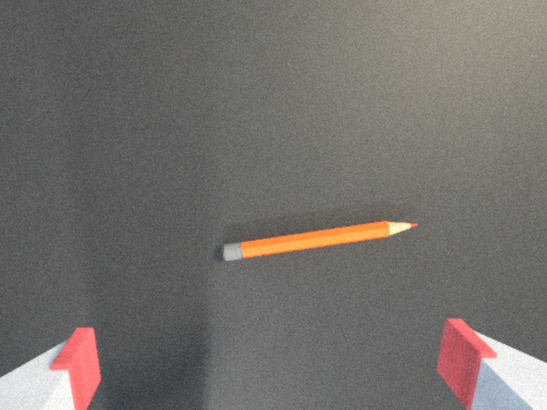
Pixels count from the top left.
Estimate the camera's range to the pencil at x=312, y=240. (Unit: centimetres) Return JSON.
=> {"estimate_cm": 19.8}
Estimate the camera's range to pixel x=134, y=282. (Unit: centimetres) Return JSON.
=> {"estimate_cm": 20.3}
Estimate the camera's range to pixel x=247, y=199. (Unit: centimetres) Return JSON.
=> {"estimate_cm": 19.8}
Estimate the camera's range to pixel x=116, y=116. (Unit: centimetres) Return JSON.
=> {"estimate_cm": 18.2}
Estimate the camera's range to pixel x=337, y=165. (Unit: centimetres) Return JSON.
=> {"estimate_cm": 19.7}
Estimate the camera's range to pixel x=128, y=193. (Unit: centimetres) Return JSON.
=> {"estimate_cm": 19.2}
